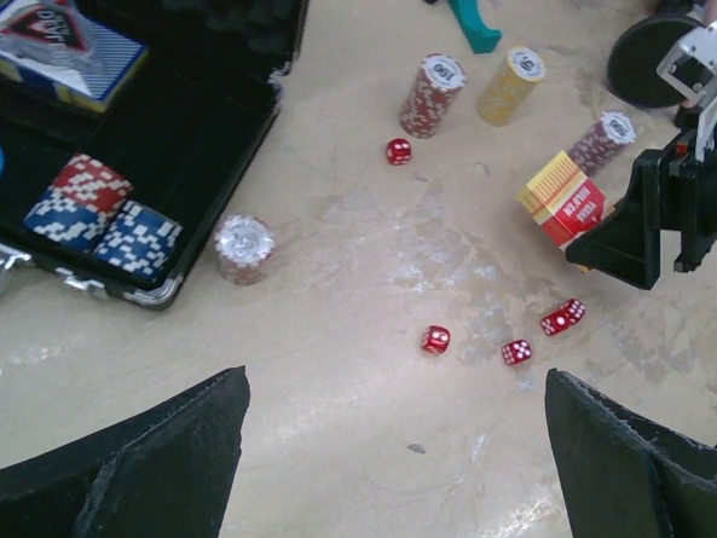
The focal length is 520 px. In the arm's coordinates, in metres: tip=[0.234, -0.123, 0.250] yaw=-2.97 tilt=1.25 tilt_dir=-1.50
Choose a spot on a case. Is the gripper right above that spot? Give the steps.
Case: at (179, 132)
Going straight down, the gripper lands at: (302, 457)
Offset right in the image ≈ -0.117 m
Offset up in the image ≈ 0.231 m
Image right, in the arm's axes = (cos(yaw), sin(yaw)) = (cos(-2.97), sin(-2.97)) = (-0.985, -0.171)
Image up, in the arm's axes = (-sin(yaw), cos(yaw)) = (0.171, -0.985)
Move = offset right × image right + offset up × image up = -0.117 × (-0.985, -0.171) + 0.231 × (0.171, -0.985) = (0.155, -0.208) m
Goal = tip + move = (0.234, -0.123) + (0.155, -0.208) = (0.389, -0.331) m
Distance to move = √(0.155² + (-0.208)²) = 0.259 m
Lined up (within 0.02 m)? 0.259 ≥ 0.02, so no
